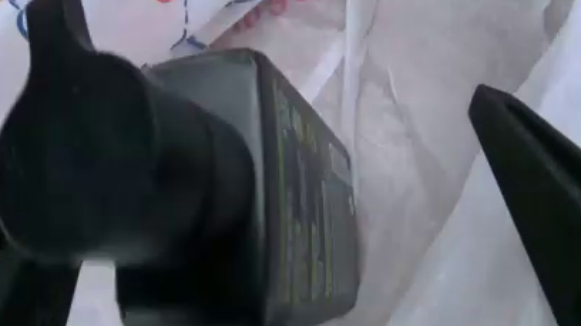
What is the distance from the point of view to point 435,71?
0.610 feet

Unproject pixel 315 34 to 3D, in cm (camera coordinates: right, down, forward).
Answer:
(1.1, -5.7, 20.3)

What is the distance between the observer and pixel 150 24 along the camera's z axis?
0.166m

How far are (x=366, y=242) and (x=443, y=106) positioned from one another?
0.194ft

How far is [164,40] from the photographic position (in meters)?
0.175

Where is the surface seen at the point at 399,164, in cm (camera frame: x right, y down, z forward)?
(3.9, 0.0, 17.5)

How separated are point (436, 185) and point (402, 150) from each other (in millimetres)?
18

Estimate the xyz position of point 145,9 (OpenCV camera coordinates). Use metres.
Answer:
(-0.053, -0.056, 0.162)

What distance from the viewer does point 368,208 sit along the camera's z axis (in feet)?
0.561

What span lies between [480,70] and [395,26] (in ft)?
0.135

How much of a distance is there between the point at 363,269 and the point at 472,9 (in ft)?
0.372

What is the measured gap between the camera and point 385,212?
0.556ft

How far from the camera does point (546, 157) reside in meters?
0.094

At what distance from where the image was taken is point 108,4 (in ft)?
0.491

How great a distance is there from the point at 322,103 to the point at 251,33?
49 mm

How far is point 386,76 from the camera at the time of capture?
19.1 centimetres

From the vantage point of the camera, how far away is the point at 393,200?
0.559 feet
